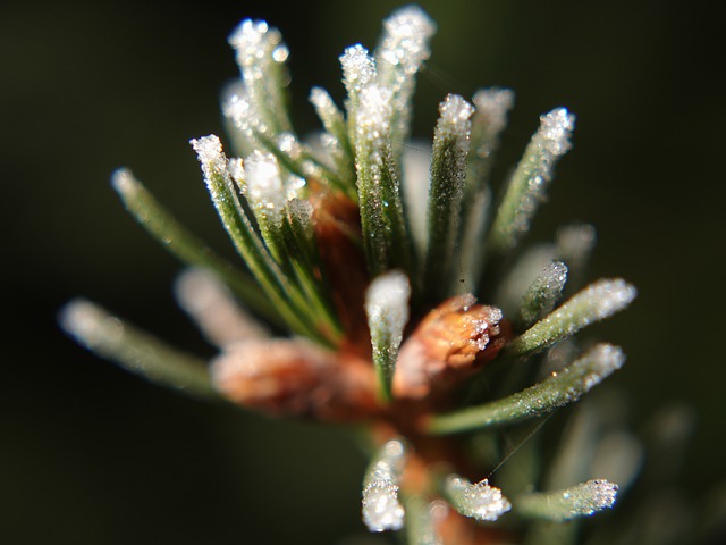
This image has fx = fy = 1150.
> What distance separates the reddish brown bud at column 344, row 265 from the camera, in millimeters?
64 mm
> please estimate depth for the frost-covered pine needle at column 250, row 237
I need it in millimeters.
61 mm
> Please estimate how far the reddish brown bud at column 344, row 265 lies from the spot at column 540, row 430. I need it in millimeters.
20 mm
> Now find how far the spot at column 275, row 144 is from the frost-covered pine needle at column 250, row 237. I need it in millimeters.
6 mm
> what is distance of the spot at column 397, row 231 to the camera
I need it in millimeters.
62 mm
